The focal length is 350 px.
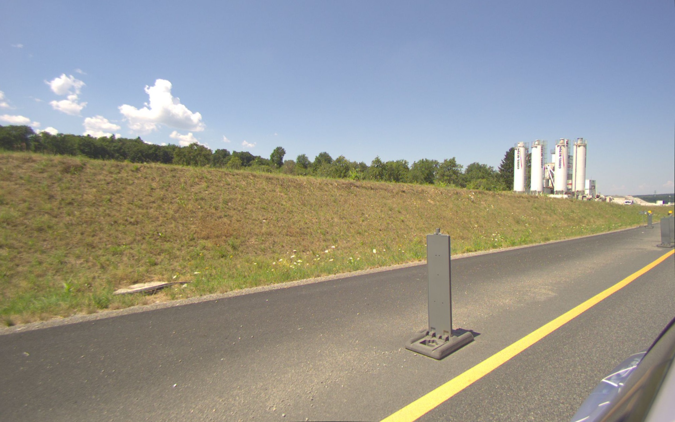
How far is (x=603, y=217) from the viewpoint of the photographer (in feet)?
127

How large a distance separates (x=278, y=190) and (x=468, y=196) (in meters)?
15.5

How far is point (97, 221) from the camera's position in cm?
920

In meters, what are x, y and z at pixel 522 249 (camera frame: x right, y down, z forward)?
(7.05, 1.53, 12.98)

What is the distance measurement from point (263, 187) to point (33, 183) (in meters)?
7.09

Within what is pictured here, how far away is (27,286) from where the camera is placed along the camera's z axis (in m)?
6.78

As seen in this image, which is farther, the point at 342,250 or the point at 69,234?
the point at 342,250

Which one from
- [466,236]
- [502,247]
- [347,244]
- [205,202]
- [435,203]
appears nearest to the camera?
[205,202]

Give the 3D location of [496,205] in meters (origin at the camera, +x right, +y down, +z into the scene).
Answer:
(12.13, -0.13, 25.82)

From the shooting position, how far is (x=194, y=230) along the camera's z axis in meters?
10.3

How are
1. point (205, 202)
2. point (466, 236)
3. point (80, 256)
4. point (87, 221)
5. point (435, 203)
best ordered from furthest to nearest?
point (435, 203) > point (466, 236) > point (205, 202) > point (87, 221) > point (80, 256)

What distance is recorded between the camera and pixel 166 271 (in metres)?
8.31

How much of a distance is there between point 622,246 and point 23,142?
20982mm

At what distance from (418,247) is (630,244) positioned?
29.5 ft

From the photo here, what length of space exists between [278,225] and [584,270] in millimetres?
8931

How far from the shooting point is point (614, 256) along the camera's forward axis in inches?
433

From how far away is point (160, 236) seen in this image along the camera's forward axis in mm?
9649

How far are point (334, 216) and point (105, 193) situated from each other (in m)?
8.08

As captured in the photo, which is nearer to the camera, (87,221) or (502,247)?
(87,221)

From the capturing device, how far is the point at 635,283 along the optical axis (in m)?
7.04

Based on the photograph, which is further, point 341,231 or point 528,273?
point 341,231

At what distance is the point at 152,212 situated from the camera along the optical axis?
10.2 meters

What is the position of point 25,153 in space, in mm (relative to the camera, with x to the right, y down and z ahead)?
(-8822, -1471, 10013)
